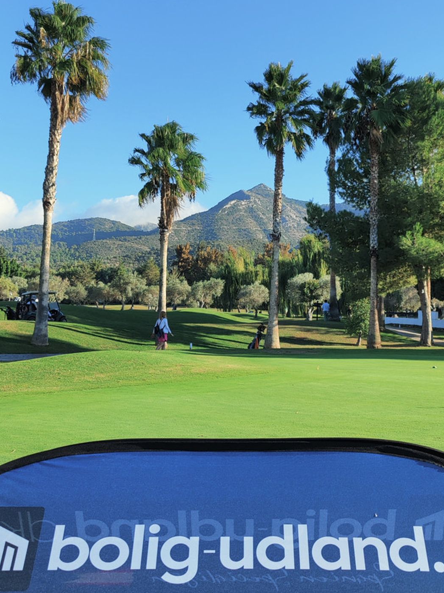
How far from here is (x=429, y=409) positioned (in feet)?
37.6

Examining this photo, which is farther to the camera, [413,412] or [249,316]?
[249,316]

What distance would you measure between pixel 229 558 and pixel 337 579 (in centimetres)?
45

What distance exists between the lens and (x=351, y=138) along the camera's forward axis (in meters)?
36.2

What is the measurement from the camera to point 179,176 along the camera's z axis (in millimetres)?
37232

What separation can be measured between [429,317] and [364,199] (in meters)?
8.73

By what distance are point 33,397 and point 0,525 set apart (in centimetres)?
1246

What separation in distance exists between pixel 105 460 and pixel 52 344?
2990 centimetres

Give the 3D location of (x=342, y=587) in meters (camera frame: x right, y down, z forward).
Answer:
(0.50, 1.18, 2.60)

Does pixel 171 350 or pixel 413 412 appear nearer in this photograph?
pixel 413 412

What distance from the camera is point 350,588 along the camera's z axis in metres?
2.60

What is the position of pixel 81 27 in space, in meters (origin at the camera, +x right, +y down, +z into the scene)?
(-6.14, -11.85, 27.86)

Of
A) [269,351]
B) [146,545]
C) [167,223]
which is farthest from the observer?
[167,223]

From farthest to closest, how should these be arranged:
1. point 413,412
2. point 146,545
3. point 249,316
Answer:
point 249,316 → point 413,412 → point 146,545

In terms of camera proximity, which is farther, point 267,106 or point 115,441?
point 267,106

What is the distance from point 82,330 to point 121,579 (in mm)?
36900

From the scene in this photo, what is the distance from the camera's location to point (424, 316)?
132ft

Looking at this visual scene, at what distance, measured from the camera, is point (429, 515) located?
2655 mm

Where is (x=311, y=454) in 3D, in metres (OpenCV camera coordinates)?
(0.40, 0.69, 2.78)

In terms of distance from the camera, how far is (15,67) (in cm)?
2766

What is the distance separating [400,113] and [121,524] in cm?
3524

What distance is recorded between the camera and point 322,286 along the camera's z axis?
75733mm

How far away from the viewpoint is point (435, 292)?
63.1 m
